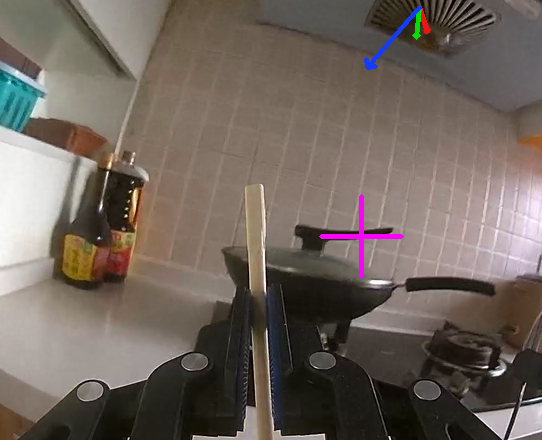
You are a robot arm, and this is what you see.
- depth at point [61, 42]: 56.7 centimetres.
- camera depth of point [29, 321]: 35.8 centimetres.
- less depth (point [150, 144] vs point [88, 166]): Point [88, 166].
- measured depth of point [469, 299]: 90.8 centimetres.
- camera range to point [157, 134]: 81.4 centimetres.
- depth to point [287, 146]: 84.8 centimetres.
